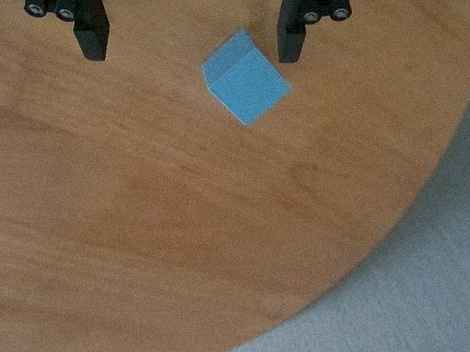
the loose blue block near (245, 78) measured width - 3 centimeters
